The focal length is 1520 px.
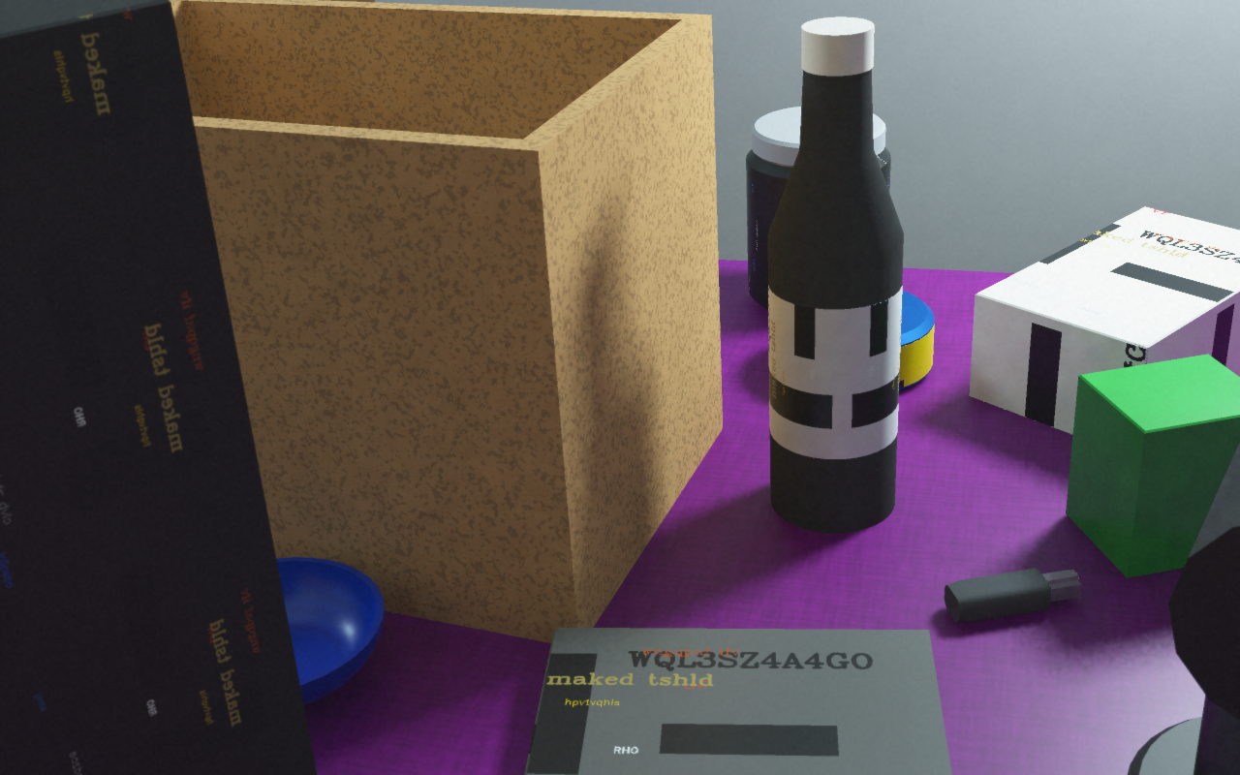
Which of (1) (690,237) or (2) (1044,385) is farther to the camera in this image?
(2) (1044,385)

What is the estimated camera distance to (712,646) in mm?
613

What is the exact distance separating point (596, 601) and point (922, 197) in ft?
2.27

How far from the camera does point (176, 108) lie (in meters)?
0.38

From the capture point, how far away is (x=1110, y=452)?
66.2 centimetres

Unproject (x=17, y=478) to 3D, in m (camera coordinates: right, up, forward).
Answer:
(-0.150, -0.023, 0.379)

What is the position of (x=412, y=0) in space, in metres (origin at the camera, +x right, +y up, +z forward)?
(-0.175, 0.326, 1.278)

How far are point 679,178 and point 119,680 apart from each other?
365 millimetres

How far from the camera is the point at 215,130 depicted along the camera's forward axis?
590 mm

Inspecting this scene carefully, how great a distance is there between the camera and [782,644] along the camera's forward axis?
61.2cm

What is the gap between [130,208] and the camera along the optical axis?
37.6cm

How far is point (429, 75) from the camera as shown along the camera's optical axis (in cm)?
76.3

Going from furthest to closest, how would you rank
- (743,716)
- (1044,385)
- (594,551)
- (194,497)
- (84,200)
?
(1044,385)
(594,551)
(743,716)
(194,497)
(84,200)

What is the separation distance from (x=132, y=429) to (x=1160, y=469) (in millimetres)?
433

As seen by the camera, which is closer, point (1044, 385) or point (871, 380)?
point (871, 380)

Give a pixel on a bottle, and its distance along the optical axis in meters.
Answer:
[835, 299], 0.656 meters

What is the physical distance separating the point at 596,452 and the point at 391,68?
0.26m

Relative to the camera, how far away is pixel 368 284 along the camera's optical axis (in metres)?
0.60
